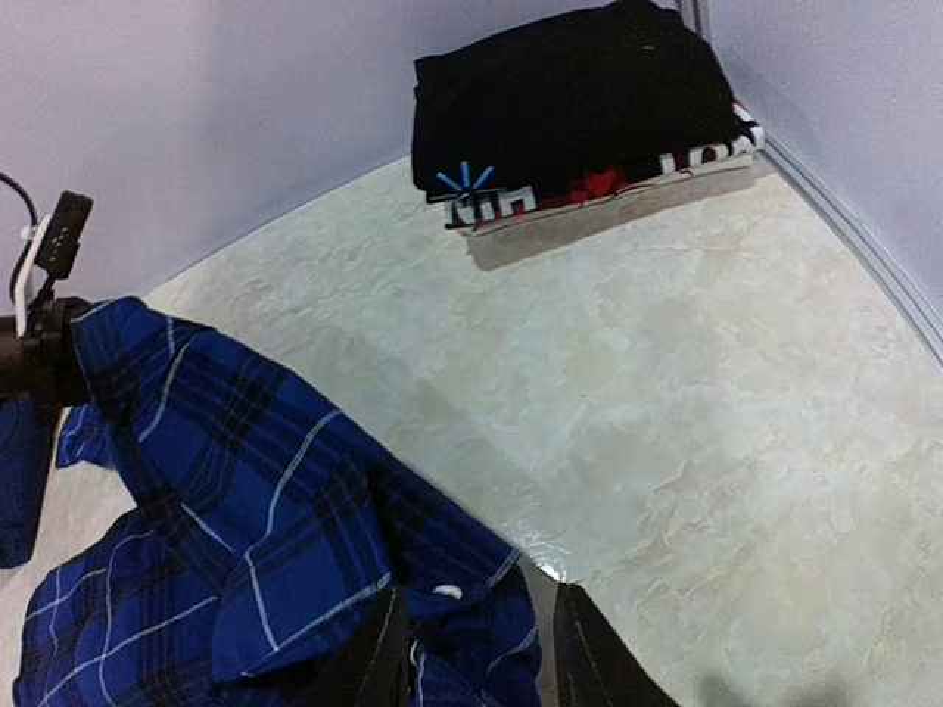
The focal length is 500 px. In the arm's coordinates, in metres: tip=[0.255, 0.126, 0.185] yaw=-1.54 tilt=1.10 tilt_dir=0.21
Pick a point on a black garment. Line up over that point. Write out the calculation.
Black garment: at (584, 89)
Going straight down, the gripper lands at: (598, 640)
Offset right in the picture ≈ 0.065 m (measured parallel to the ground, though from here the point appears left of the landing spot)
Offset up in the picture ≈ 0.348 m
Picture right, in the arm's axes = (cos(yaw), sin(yaw)) = (cos(-1.54), sin(-1.54)) = (0.031, -1.000)
Picture up, in the arm's axes = (-sin(yaw), cos(yaw)) = (1.000, 0.031)
Move = offset right * picture right + offset up * picture up = 0.065 * (0.031, -1.000) + 0.348 * (1.000, 0.031) = (0.350, -0.054) m
Goal = tip + move = (0.255, 0.126) + (0.350, -0.054) = (0.605, 0.072) m
Length of the move = sqrt(0.350^2 + (-0.054)^2) = 0.354 m
Lined up before the move (within 0.02 m)? 0.354 >= 0.02, so no
